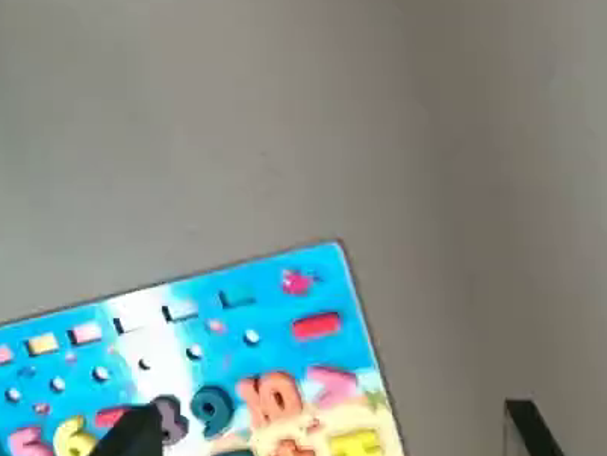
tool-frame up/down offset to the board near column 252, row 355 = down: 9 cm
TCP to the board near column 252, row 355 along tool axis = 25 cm
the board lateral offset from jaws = left: 8 cm
